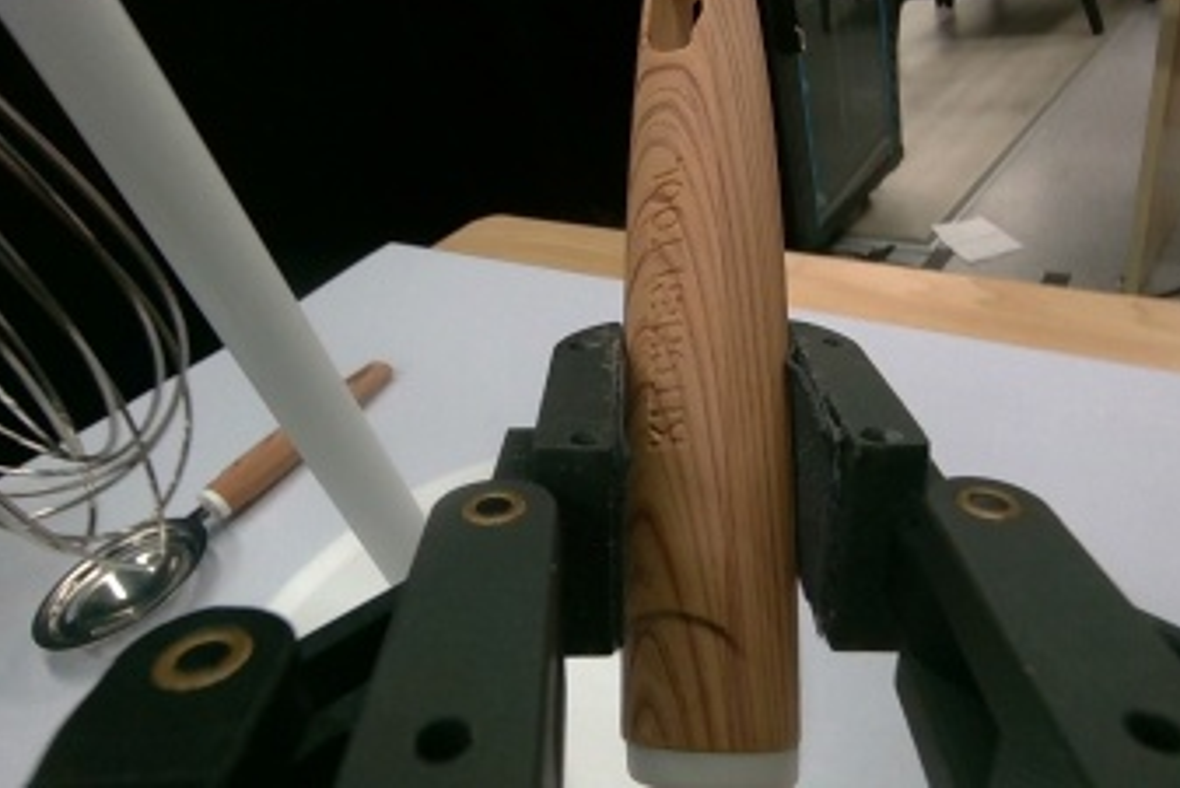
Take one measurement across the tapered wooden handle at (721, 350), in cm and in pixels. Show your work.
True span ≈ 2.0 cm
Endpoints: (628, 350), (786, 350)
Span in pixels = 786 - 628 = 158 px
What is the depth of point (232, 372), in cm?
50.6
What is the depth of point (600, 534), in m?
0.08
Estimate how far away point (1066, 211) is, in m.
1.71
